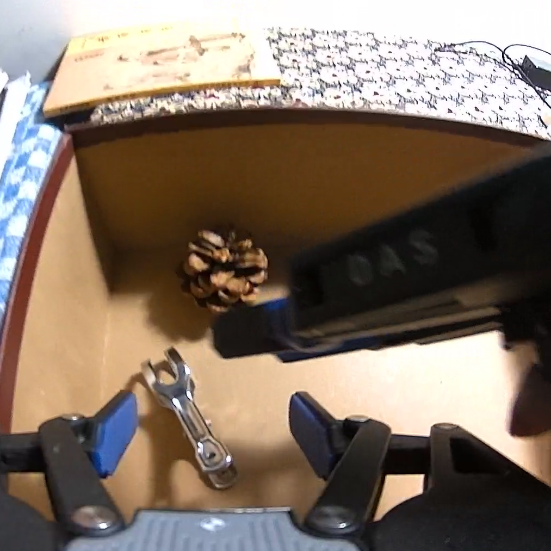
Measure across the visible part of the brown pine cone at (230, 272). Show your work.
Real size ≈ 4.5 cm
Edge pixels: (186, 255), (260, 284)
Size in pixels = √((260 - 186)² + (284 - 255)²) = 79 px
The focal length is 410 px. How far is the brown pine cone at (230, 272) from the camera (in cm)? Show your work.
Distance from the camera = focal length × real size / size in pixels = 410 × 4.5 / 79 = 23.4 cm
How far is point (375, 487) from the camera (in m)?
0.067
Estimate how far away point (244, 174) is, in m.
0.212
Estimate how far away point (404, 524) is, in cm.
5.4
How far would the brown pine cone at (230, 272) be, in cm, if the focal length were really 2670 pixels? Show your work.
Distance from the camera = focal length × real size / size in pixels = 2670 × 4.5 / 79 = 152.1 cm
